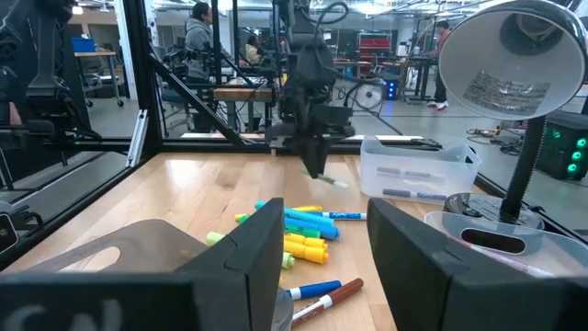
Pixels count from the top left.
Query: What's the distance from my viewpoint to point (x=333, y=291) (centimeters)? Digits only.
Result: 32
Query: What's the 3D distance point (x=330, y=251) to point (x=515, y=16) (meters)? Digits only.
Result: 0.34
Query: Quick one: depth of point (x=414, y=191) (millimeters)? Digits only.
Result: 559
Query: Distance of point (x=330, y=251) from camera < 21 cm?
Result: no
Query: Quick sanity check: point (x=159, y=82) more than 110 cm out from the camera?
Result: no
